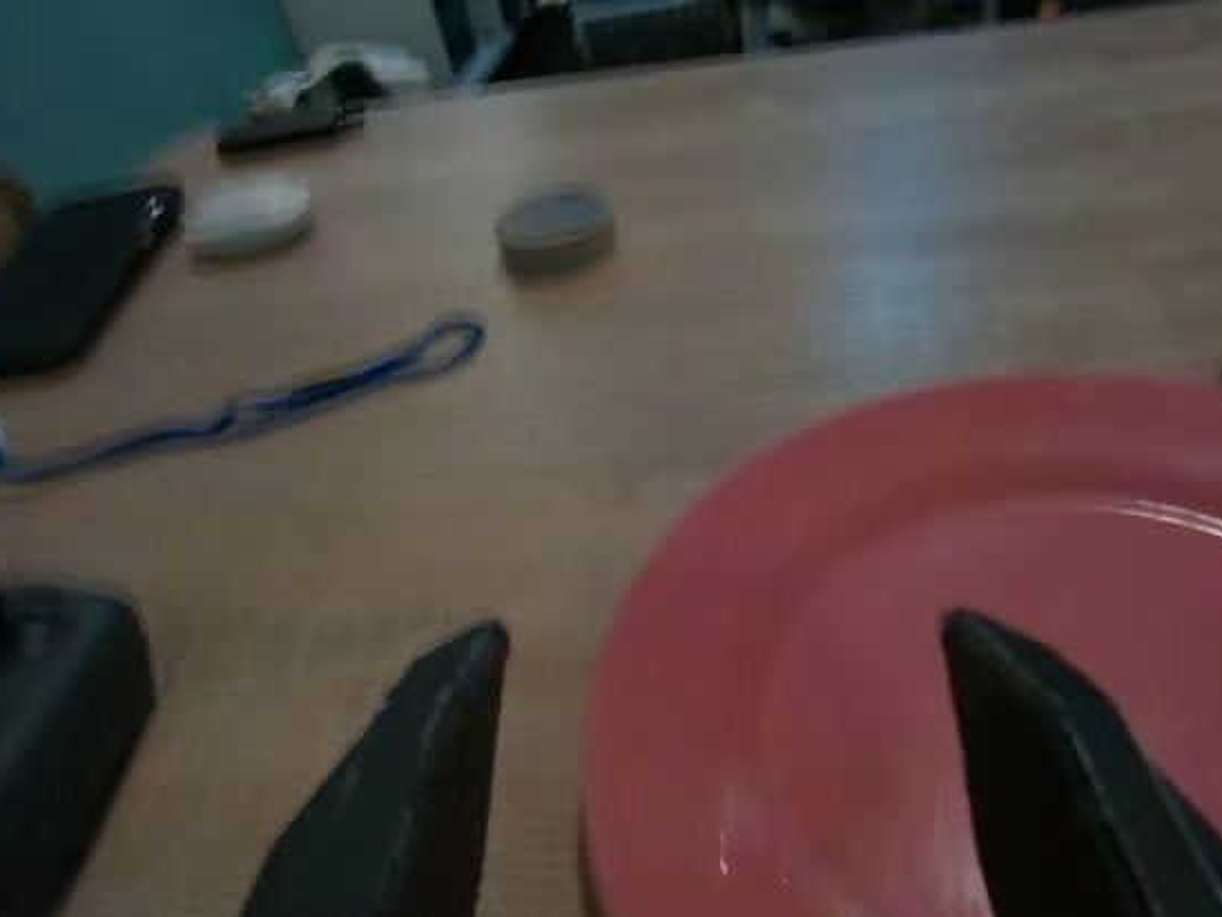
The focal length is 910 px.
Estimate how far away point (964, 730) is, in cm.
10.2
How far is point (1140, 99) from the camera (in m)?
0.398
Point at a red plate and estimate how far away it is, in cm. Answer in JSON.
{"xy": [1167, 529], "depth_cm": 22.0}
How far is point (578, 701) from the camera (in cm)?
21.9
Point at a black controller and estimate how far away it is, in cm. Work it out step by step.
Position in the image: (41, 668)
Edge pixels: (44, 587), (44, 909)
Apparent size = 909 - 587 = 322 px
Actual size ≈ 7.6 cm
Distance = focal length × actual size / apparent size = 910 × 7.6 / 322 = 21.5 cm
